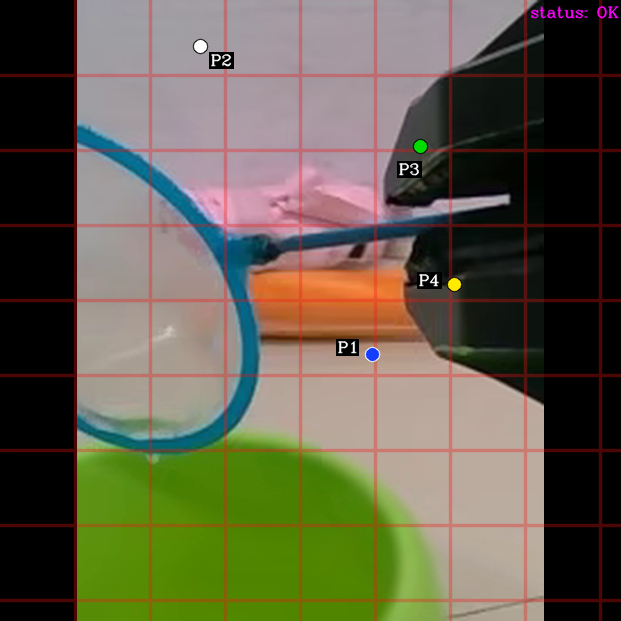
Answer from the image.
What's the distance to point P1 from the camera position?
50.9 centimeters
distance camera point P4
7.6 centimeters
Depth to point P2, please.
65.7 centimeters
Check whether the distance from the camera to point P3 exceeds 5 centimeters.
yep
